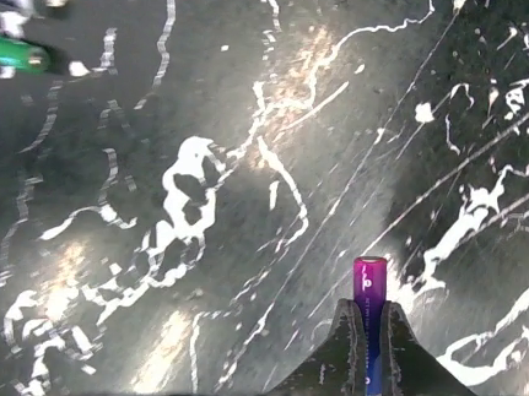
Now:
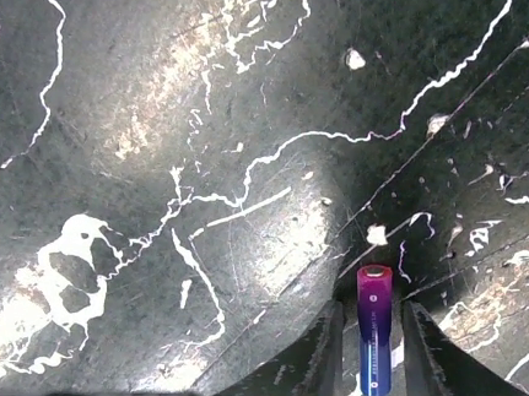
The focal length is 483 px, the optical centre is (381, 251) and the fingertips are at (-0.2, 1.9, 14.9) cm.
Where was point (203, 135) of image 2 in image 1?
[275, 50]
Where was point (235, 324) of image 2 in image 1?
[315, 217]
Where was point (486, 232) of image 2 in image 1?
[520, 92]
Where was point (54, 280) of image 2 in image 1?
[177, 198]
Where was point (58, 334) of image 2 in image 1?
[181, 247]
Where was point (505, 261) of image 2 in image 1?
out of view
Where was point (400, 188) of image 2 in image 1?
[438, 64]
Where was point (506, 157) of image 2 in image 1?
[526, 17]
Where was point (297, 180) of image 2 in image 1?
[352, 75]
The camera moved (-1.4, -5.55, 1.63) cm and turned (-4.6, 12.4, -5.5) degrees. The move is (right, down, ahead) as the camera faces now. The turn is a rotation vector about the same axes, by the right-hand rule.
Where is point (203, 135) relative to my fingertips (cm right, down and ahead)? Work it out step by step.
Match in image 1: (275, 50)
Lens distortion: small
With the camera's turn undone = (275, 50) rotated by (4.6, -12.4, 5.5) degrees = (176, -30)
Parallax in y = -30 − 135 = -165 px
Pixels from centre = -30 − 251 = -281 px
Depth = (focal length × move down − pixels from centre × move ahead) / parallax = (483 × (-5.55) − (-281) × 1.63) / (-165) = (-2680.65 − (-458.03)) / (-165) = -2222.62 / (-165) = 13.5 cm
Right of the camera = (x − centre x) × depth / focal length = (203 − 381) × 13.5 / 483 = -5.0 cm
Down from the camera = (y − centre y) × depth / focal length = (135 − 251) × 13.5 / 483 = -3.2 cm
Offset = (right, down, depth) − fingertips = (-5.0, -3.2, 13.5) − (-0.2, 1.9, 14.9) = (-4.8, -5.1, -1.4) cm
Between the fingers? no
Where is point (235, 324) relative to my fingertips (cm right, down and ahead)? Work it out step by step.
Match in image 1: (315, 217)
Lens distortion: small
With the camera's turn undone = (315, 217) rotated by (4.6, -12.4, 5.5) degrees = (208, 163)
Parallax in y = 163 − 324 = -161 px
Pixels from centre = 163 − 251 = -88 px
Depth = (focal length × move down − pixels from centre × move ahead) / parallax = (483 × (-5.55) − (-88) × 1.63) / (-161) = (-2680.65 − (-143.44)) / (-161) = -2537.21 / (-161) = 15.8 cm
Right of the camera = (x − centre x) × depth / focal length = (235 − 381) × 15.8 / 483 = -4.8 cm
Down from the camera = (y − centre y) × depth / focal length = (324 − 251) × 15.8 / 483 = 2.4 cm
Offset = (right, down, depth) − fingertips = (-4.8, 2.4, 15.8) − (-0.2, 1.9, 14.9) = (-4.6, 0.5, 0.9) cm
Between the fingers? maybe
